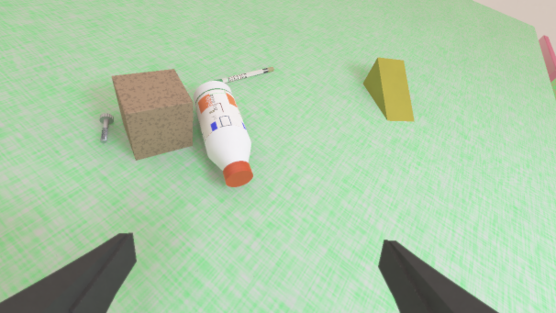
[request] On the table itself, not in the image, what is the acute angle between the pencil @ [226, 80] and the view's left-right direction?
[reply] 39°
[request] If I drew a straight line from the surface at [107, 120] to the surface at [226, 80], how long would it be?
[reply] 176mm
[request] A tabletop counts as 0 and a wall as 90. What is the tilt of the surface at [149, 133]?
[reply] 90°
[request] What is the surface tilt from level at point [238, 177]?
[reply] 90°
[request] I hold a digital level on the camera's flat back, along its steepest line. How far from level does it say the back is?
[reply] 42°
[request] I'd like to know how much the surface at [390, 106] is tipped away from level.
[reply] 30°
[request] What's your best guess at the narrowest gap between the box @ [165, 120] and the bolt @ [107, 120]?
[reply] 9mm
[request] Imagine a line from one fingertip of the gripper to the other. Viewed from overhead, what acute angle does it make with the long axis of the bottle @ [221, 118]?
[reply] 69°
